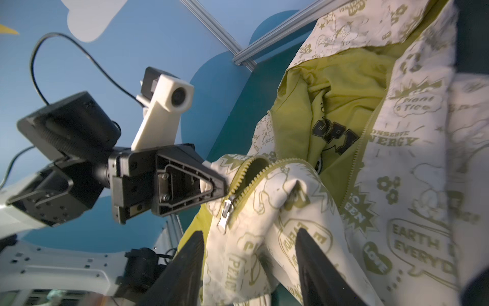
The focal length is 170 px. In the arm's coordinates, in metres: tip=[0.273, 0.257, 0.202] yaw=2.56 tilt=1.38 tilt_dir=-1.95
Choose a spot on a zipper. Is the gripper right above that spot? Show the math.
Zipper: pixel (231, 202)
Where the gripper would land: (371, 283)
Error right in the image ≈ -0.034 m
Error up in the image ≈ 0.041 m
Image right, in the arm's axes = (cos(yaw), sin(yaw)) = (cos(2.56), sin(2.56)) = (-0.836, 0.549)
Image up, in the arm's axes = (-sin(yaw), cos(yaw)) = (-0.549, -0.836)
Move = error right * image right + error up * image up = -0.034 * (-0.836, 0.549) + 0.041 * (-0.549, -0.836) = (0.006, -0.053) m
Target = tip + move = (0.273, 0.257) + (0.006, -0.053) = (0.279, 0.204) m
Length of the move = sqrt(0.006^2 + (-0.053)^2) = 0.053 m
Lined up (within 0.02 m)? 0.053 >= 0.02, so no
